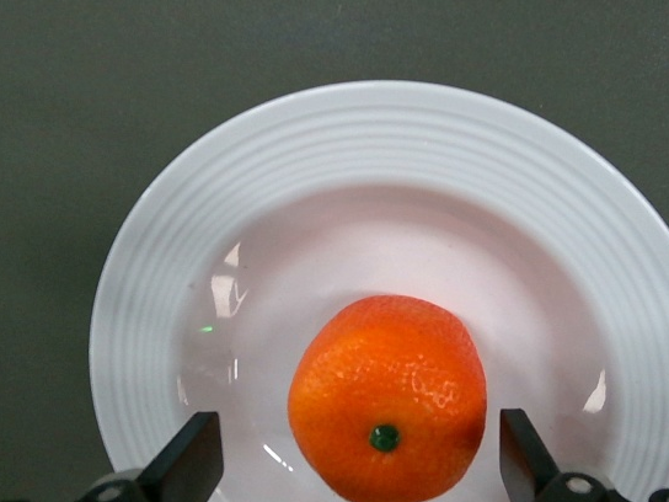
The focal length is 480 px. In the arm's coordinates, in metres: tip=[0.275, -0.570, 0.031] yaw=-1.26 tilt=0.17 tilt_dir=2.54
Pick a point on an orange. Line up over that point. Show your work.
Orange: pixel (386, 402)
Spot straight below the gripper: (362, 441)
Offset right in the picture: about 0.012 m
Offset up in the picture: about 0.025 m
Picture right, in the arm's axes = (cos(yaw), sin(yaw)) = (cos(-1.26), sin(-1.26)) = (0.306, -0.952)
Picture up, in the arm's axes = (-sin(yaw), cos(yaw)) = (0.952, 0.306)
Move = offset right * picture right + offset up * picture up = 0.012 * (0.306, -0.952) + 0.025 * (0.952, 0.306) = (0.027, -0.004) m
Goal = tip + move = (0.275, -0.570) + (0.027, -0.004) = (0.302, -0.574) m
Length of the move = sqrt(0.027^2 + (-0.004)^2) = 0.027 m
Lined up already (within 0.02 m)? 0.027 >= 0.02, so no
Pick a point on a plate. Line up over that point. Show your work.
Plate: pixel (400, 132)
Spot straight below the gripper: (362, 441)
Offset right in the picture: about 0.013 m
Offset up in the picture: about 0.103 m
Picture right, in the arm's axes = (cos(yaw), sin(yaw)) = (cos(-1.26), sin(-1.26)) = (0.306, -0.952)
Picture up, in the arm's axes = (-sin(yaw), cos(yaw)) = (0.952, 0.306)
Move = offset right * picture right + offset up * picture up = 0.013 * (0.306, -0.952) + 0.103 * (0.952, 0.306) = (0.102, 0.019) m
Goal = tip + move = (0.275, -0.570) + (0.102, 0.019) = (0.377, -0.551) m
Length of the move = sqrt(0.102^2 + 0.019^2) = 0.104 m
Lined up already (within 0.02 m)? 0.104 >= 0.02, so no
